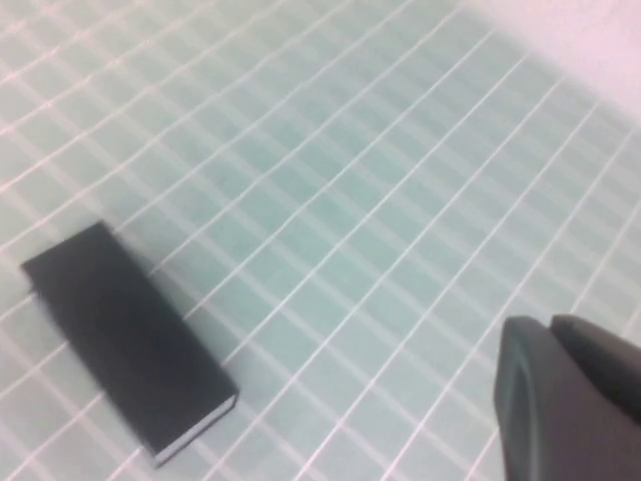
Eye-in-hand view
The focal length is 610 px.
Query: the point at (x=267, y=107) vs the point at (x=30, y=223), which is further away
Result: the point at (x=267, y=107)
Query: Compare the depth of the point at (x=382, y=403) and the point at (x=192, y=99). Which is farther?
Result: the point at (x=192, y=99)
Query: 370 mm — is the point at (x=172, y=72) closer than that to the camera? Write 1 for yes and 0 for no.
Result: 0
Query: Could you tell me how far apart the point at (x=192, y=99) and the point at (x=30, y=223) really are in mm?
Result: approx. 196 mm
Query: At what distance from the camera does the point at (x=382, y=178) appear in mm?
Result: approx. 595 mm
Query: what depth is the point at (x=404, y=133) at
(in mm)
Result: approx. 626 mm
